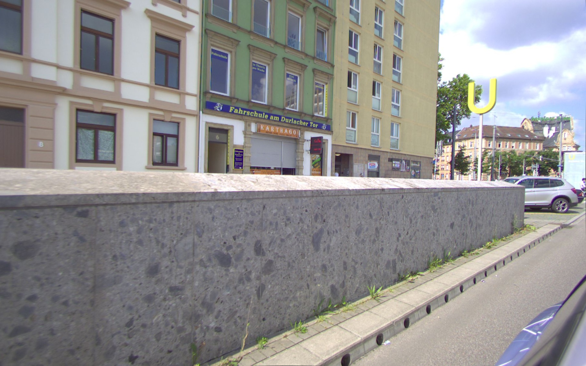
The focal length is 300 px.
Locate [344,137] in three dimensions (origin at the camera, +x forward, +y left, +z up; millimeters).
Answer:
(20584, -3775, 2770)

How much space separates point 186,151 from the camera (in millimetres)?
13611

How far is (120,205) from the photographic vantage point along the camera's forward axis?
72.5 inches

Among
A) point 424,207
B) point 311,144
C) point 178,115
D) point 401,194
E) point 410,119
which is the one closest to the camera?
point 401,194

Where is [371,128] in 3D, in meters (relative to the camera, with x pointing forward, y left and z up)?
(22.63, -6.18, 3.67)

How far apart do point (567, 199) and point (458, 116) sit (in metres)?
37.4

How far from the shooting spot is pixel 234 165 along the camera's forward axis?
15.2 m

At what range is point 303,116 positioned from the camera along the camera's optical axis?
18203 millimetres

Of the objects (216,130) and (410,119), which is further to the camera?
(410,119)

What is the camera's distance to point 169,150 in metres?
13.4

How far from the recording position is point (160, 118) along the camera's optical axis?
503 inches

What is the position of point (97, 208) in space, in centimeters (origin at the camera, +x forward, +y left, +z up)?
(177, 112, -16)

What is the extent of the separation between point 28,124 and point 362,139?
60.3 ft

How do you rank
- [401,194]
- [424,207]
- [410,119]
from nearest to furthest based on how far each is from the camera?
[401,194], [424,207], [410,119]

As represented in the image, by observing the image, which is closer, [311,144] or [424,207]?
[424,207]

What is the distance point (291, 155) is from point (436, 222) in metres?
13.6

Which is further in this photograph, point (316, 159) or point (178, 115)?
point (316, 159)

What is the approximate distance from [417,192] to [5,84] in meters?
12.3

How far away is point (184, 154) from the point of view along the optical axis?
13.5 metres

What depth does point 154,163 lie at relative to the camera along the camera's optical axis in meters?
12.9

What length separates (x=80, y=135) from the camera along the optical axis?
36.8ft

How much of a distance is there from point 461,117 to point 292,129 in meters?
40.0

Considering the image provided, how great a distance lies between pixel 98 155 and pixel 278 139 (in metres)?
8.89
